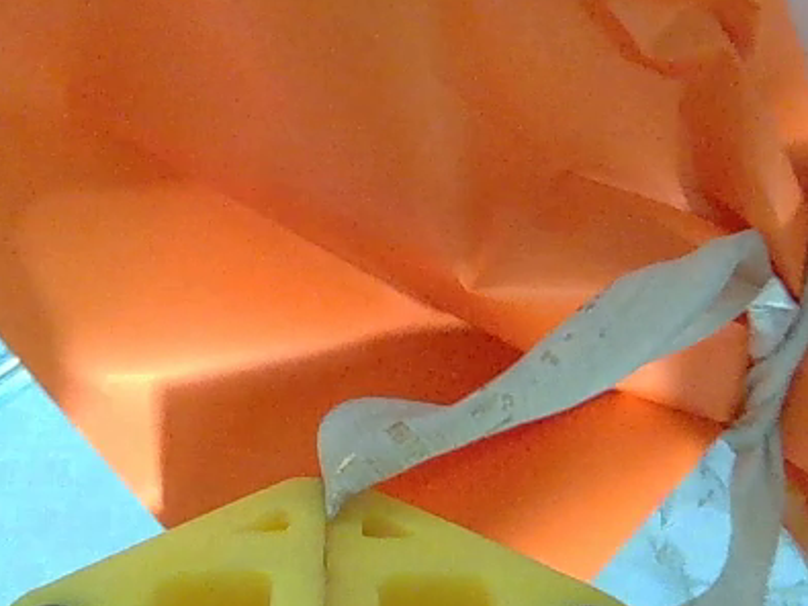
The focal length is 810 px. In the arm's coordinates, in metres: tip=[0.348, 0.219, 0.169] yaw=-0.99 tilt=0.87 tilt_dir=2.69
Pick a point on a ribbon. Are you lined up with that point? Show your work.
Ribbon: pixel (588, 336)
Spot straight below the gripper: (487, 372)
Offset right in the picture: about 0.004 m
Offset up in the picture: about -0.010 m (measured in the arm's xy plane; from this camera angle, the point appears above the landing spot)
Picture right, in the arm's axes = (cos(yaw), sin(yaw)) = (cos(-0.99), sin(-0.99)) = (0.549, -0.836)
Picture up, in the arm's axes = (-sin(yaw), cos(yaw)) = (0.836, 0.549)
Move = offset right * picture right + offset up * picture up = 0.004 * (0.549, -0.836) + (-0.010) * (0.836, 0.549) = (-0.006, -0.009) m
Goal = tip + move = (0.348, 0.219) + (-0.006, -0.009) = (0.342, 0.210) m
Length of the move = sqrt((-0.006)^2 + (-0.009)^2) = 0.011 m
Lined up (within 0.02 m)? 0.011 < 0.02, so yes
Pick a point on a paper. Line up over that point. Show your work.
Paper: pixel (283, 68)
Spot straight below the gripper: (487, 372)
Offset right in the picture: about -0.053 m
Offset up in the picture: about 0.014 m
Picture right, in the arm's axes = (cos(yaw), sin(yaw)) = (cos(-0.99), sin(-0.99)) = (0.549, -0.836)
Picture up, in the arm's axes = (-sin(yaw), cos(yaw)) = (0.836, 0.549)
Move = offset right * picture right + offset up * picture up = -0.053 * (0.549, -0.836) + 0.014 * (0.836, 0.549) = (-0.017, 0.052) m
Goal = tip + move = (0.348, 0.219) + (-0.017, 0.052) = (0.331, 0.271) m
Length of the move = sqrt((-0.017)^2 + 0.052^2) = 0.055 m
Lined up before the move (within 0.02 m)? 0.055 >= 0.02, so no
